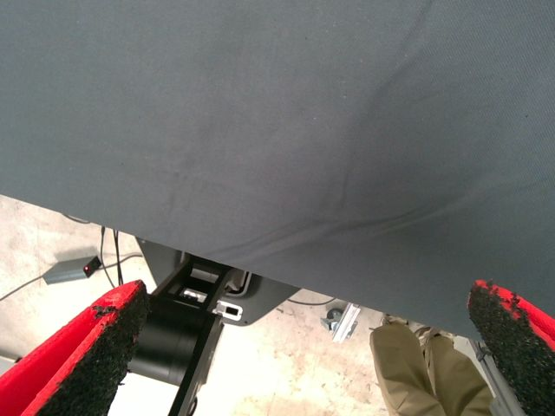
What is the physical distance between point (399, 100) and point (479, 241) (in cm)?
11.9

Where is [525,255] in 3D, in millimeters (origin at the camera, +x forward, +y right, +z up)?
(239, 176, -38)

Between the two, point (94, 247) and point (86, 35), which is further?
point (94, 247)

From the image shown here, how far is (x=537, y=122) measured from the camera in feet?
0.663

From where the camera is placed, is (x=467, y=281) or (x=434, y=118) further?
(x=467, y=281)

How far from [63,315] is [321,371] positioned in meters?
1.088

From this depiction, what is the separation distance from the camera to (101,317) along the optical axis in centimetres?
7.6

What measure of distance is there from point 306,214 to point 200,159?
0.087m

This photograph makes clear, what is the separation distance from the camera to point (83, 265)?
3.929ft

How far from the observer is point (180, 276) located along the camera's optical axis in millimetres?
767

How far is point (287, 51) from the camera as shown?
20.2 cm

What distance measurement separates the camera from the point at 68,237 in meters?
1.220

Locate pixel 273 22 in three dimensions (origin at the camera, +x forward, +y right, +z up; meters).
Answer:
(0.196, -0.006, 0.108)

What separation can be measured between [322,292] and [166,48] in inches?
8.37

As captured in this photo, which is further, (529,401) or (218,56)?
(218,56)

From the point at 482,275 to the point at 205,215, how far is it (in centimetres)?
21.6

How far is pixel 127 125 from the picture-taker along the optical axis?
23.4 cm

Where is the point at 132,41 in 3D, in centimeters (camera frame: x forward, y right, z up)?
(21.0, -9.6, 10.3)

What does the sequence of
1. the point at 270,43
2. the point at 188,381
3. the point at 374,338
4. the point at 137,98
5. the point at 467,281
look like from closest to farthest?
the point at 270,43 → the point at 137,98 → the point at 467,281 → the point at 188,381 → the point at 374,338

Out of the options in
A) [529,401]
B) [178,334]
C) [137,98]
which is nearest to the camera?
[529,401]

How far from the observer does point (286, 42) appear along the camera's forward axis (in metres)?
0.200

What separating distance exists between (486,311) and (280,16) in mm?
184

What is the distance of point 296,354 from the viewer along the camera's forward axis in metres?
1.368
